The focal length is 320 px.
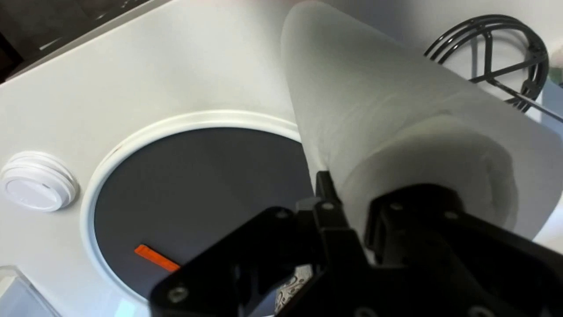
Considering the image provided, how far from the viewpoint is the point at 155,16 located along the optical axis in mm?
357

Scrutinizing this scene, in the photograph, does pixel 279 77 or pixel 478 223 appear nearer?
pixel 478 223

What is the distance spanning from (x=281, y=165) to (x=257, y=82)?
0.118m

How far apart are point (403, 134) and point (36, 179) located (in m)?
0.470

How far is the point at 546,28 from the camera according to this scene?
1.288 ft

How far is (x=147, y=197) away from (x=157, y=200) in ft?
0.050

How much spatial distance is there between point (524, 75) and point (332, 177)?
0.405m

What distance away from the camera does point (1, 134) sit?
1.364 feet

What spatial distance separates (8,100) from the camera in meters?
0.395

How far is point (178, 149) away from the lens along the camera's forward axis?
0.423 meters

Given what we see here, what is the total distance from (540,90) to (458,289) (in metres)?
0.461

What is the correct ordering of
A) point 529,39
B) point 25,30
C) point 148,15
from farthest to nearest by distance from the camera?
1. point 25,30
2. point 529,39
3. point 148,15

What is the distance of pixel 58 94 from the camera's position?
1.292 feet

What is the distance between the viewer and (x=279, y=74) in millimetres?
394

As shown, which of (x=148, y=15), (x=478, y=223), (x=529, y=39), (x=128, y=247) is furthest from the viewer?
(x=128, y=247)

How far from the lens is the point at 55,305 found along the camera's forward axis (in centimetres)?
60.1

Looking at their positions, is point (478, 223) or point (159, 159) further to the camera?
point (159, 159)

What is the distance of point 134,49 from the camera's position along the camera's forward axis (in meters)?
0.372

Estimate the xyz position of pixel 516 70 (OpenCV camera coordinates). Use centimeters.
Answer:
(28.6, -11.0, 39.7)

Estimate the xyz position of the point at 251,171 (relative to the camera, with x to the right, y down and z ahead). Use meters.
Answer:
(-0.045, 0.017, 0.448)

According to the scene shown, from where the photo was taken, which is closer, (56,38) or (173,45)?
(173,45)

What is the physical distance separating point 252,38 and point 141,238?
345 mm

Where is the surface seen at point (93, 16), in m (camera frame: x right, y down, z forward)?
(-0.676, -0.507, 1.149)
